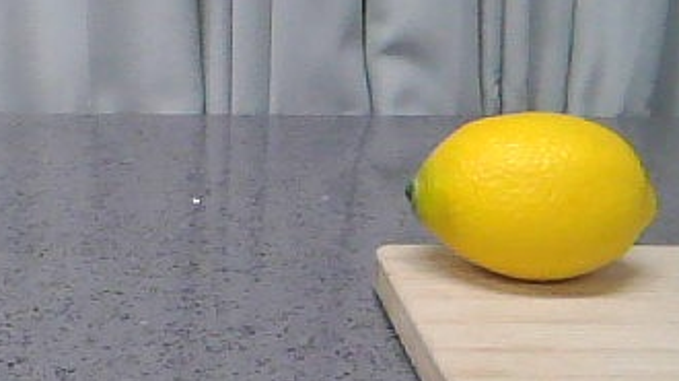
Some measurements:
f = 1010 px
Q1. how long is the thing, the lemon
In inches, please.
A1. About 3.6 inches.

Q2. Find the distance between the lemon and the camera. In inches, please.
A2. About 14.4 inches.

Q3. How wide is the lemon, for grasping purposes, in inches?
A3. About 2.5 inches.

